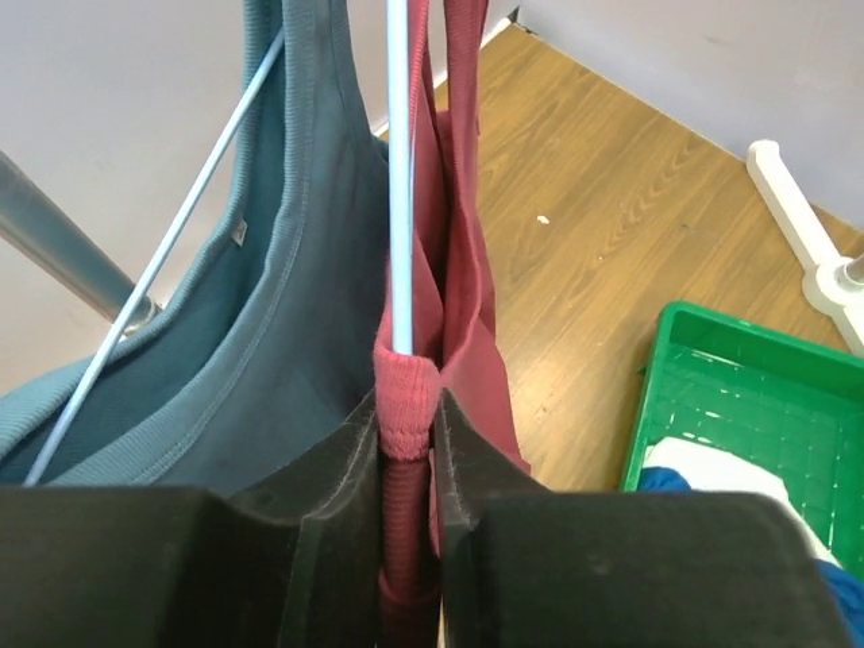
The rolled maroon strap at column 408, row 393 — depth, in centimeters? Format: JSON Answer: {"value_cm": 11.3}
